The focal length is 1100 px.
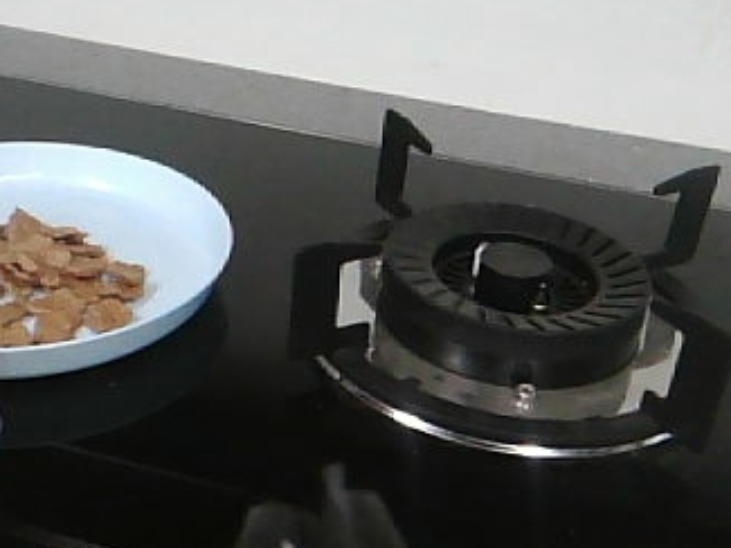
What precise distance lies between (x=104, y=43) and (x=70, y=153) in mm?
246

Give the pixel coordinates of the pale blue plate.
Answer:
[124, 194]

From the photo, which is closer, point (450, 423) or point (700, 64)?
point (450, 423)

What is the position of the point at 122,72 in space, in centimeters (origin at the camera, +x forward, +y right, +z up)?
(71.5, -15.8, 13.1)

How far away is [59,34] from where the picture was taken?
0.766 m

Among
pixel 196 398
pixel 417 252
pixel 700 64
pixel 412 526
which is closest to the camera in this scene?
pixel 412 526

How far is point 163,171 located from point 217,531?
0.223 metres

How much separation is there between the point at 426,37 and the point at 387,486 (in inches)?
16.25

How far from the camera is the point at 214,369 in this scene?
0.426 m

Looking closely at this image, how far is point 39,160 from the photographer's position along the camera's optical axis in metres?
0.537

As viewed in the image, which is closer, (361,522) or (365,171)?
(361,522)

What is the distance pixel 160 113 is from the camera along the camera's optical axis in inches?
25.63

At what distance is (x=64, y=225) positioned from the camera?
47.1cm

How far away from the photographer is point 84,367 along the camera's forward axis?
0.406m

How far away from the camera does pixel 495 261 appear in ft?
1.497

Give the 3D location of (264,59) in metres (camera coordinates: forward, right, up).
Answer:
(0.756, -0.069, 0.147)

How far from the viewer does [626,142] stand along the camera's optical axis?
68.5 centimetres

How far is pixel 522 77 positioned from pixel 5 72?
0.330 metres
